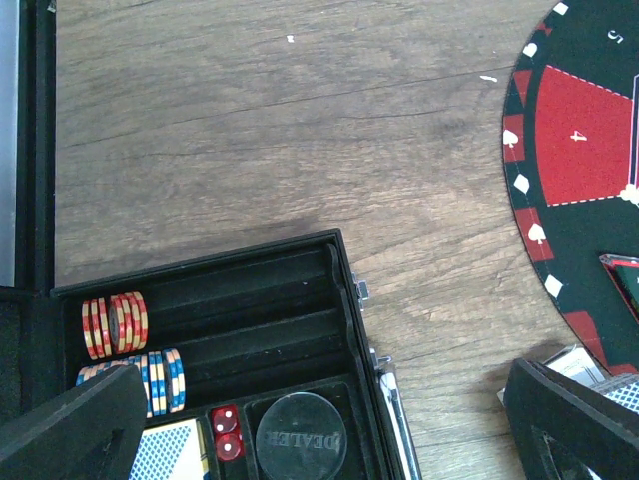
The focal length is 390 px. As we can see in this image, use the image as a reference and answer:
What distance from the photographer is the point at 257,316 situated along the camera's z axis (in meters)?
0.283

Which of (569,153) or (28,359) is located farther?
(569,153)

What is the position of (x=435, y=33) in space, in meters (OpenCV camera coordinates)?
(0.104, -0.194, 0.358)

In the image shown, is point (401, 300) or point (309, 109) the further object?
point (309, 109)

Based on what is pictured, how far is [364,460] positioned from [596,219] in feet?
0.835

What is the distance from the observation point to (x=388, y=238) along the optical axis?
0.307 m

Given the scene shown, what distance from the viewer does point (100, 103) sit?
342 mm

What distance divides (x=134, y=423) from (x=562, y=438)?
9.1 centimetres

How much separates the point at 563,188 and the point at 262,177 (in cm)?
24.6

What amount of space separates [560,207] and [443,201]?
93 mm

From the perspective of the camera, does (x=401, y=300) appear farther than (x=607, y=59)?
No

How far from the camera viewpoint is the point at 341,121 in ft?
1.100

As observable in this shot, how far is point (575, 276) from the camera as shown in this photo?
0.295 meters

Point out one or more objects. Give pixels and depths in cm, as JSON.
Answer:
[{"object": "brown wooden table", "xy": [301, 130], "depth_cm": 33.3}, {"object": "black case", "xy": [301, 290], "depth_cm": 28.8}]

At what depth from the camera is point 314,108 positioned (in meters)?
0.339

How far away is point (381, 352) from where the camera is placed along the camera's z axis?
0.285m

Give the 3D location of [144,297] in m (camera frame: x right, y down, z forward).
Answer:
(-0.130, 0.039, 0.283)

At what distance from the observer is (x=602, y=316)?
287 mm
